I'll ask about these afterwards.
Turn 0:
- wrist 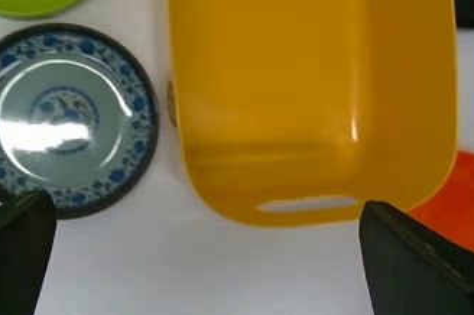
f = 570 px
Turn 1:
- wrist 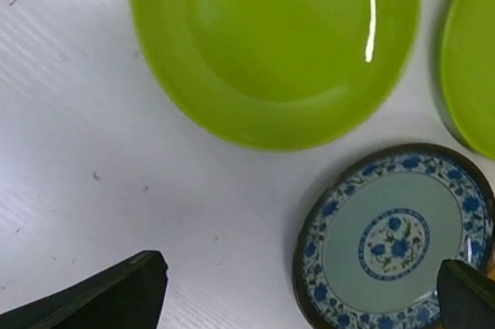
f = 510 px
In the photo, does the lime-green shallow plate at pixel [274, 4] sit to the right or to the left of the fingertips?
left
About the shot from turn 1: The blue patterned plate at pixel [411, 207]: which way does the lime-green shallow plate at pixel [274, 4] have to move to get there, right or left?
right
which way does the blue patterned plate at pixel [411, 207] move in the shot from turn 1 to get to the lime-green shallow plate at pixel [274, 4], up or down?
up
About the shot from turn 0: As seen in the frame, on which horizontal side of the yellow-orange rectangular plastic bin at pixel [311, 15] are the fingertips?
left
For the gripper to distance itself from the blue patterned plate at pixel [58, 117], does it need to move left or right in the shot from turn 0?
right
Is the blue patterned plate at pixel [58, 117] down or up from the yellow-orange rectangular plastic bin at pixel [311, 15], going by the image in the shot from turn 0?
down
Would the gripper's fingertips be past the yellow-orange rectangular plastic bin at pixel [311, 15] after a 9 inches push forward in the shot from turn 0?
no
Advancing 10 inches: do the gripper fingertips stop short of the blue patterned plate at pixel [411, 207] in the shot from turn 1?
no
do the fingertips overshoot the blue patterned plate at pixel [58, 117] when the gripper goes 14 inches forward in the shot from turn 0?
yes
